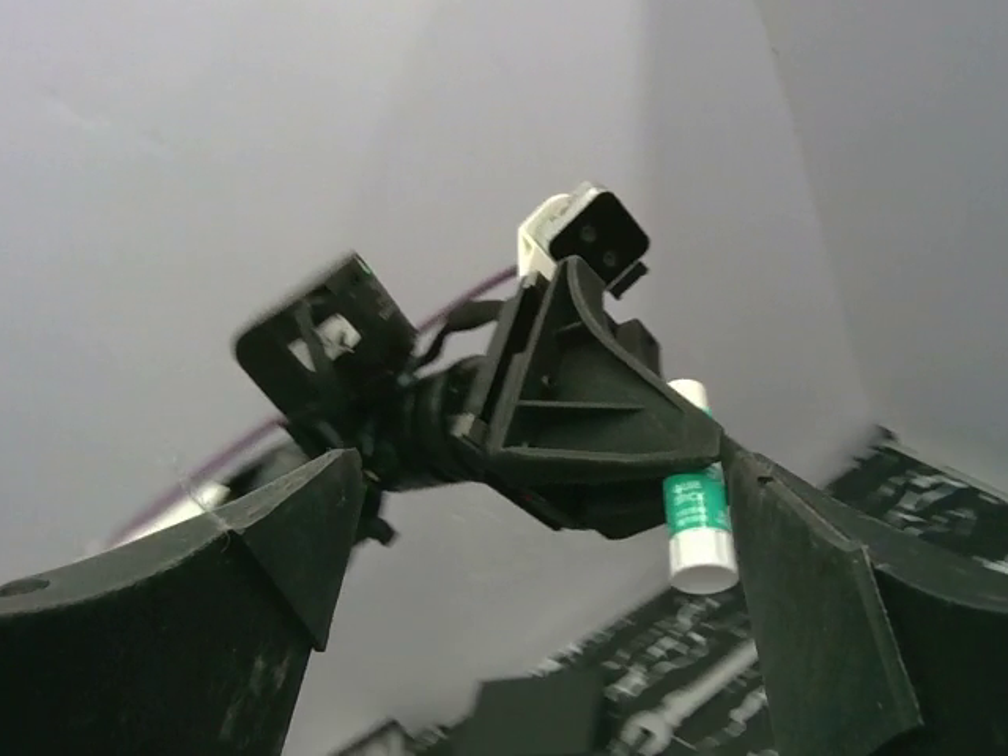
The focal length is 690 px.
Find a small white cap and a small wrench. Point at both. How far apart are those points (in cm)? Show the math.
Small white cap: at (703, 567), depth ≈ 20.0 cm
Small wrench: at (652, 725), depth ≈ 67.5 cm
Gap across the image ≈ 28.7 cm
Depth gap = 67.5 − 20.0 = 47.5 cm
Total distance = √(gap across the image² + depth gap²) = √(28.7² + 47.5²) = 55.5 cm
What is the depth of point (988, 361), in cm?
71.3
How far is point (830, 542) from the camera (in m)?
0.094
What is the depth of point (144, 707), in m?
0.074
